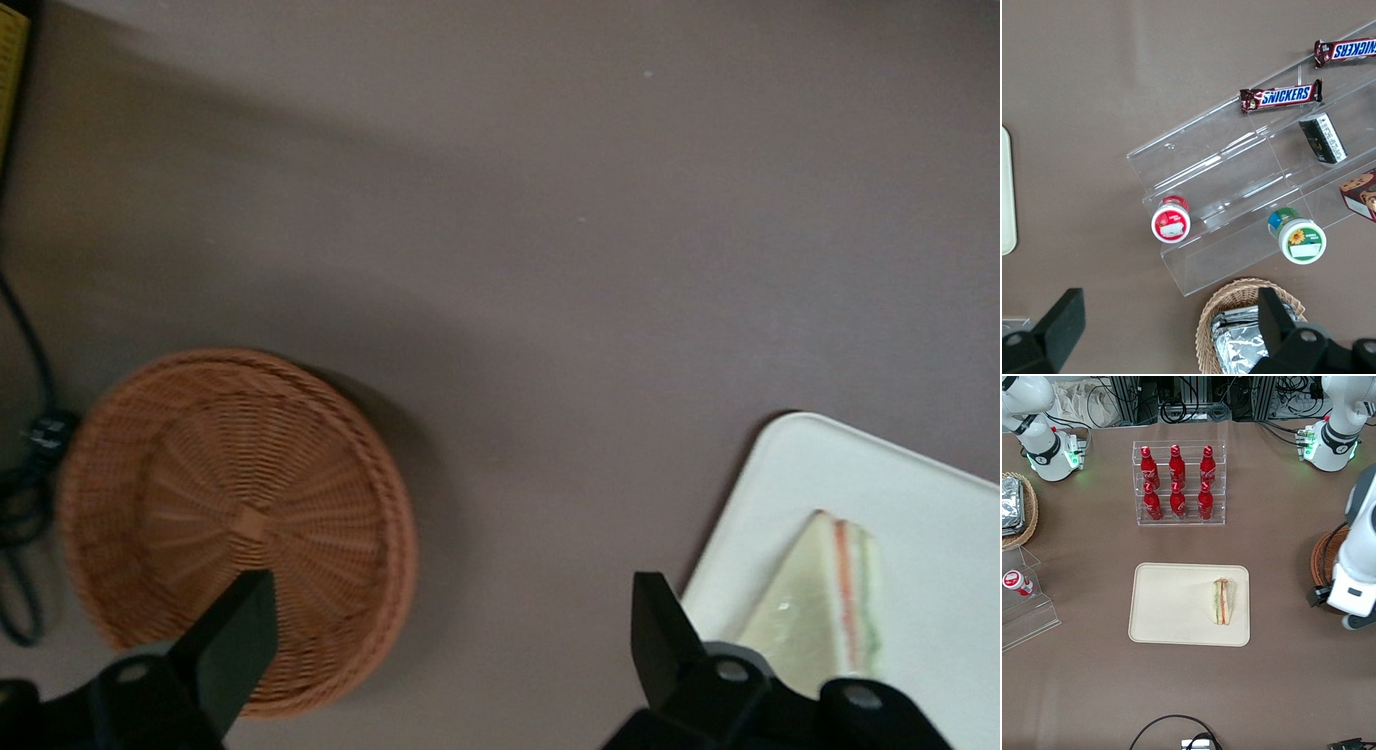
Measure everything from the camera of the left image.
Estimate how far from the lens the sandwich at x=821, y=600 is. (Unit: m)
Depth: 0.41 metres.
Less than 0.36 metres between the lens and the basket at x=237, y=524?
no
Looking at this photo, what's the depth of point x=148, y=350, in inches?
Looks like 20 inches.
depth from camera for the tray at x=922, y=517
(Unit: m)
It's about 0.45 metres away.
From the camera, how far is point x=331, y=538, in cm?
Somewhere near 49 centimetres.
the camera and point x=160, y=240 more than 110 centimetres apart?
no
